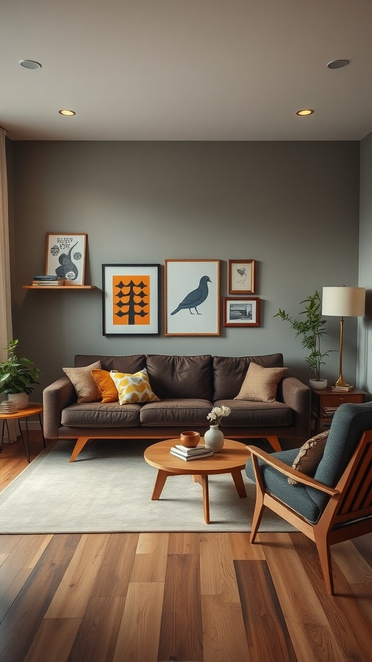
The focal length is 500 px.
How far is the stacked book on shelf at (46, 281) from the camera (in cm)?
482.0
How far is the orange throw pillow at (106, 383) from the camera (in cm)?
447.7
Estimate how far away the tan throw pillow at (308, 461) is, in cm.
244.7
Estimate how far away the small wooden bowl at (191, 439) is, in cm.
329.7
